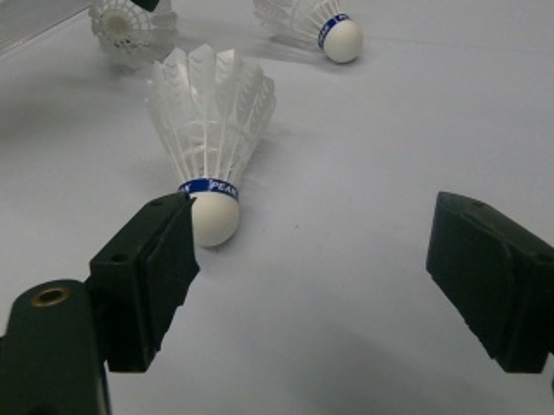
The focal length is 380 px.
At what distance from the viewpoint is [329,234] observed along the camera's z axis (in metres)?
0.157

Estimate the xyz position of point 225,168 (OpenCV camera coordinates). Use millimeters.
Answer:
(-21, -16, 156)

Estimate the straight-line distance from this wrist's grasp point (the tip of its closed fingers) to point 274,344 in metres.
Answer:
0.046

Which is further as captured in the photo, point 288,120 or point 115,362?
point 288,120

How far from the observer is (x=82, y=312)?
61mm

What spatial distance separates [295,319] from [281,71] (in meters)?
0.178

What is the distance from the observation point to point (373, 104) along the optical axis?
214 mm

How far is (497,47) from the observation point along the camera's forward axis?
9.28 inches

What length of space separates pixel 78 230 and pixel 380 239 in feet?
0.456

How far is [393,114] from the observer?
205mm

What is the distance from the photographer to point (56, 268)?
167 millimetres

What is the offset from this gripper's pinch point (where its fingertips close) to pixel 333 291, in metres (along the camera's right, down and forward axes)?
(0.011, 0.025, 0.027)

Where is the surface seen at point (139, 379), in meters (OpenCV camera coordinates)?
(-0.047, 0.059, 0.128)

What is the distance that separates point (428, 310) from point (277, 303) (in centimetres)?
5.3

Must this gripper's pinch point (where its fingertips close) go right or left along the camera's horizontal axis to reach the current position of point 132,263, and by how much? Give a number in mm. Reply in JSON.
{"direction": "left", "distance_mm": 35}

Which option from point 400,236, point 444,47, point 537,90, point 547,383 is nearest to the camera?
point 547,383

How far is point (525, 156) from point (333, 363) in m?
0.131

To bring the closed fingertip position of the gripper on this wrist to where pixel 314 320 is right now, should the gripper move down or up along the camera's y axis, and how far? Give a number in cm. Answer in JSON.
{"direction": "down", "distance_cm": 3.4}

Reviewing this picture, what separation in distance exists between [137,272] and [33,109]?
0.262 meters

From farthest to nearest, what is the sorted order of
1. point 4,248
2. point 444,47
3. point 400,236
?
point 444,47, point 4,248, point 400,236

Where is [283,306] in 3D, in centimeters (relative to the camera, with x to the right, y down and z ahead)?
(0.2, 3.7, 13.8)

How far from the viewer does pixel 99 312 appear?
66 mm

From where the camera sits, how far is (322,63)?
253mm

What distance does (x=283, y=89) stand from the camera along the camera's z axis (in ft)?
0.780

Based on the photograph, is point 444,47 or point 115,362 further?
point 444,47

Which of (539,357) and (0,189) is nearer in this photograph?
(539,357)
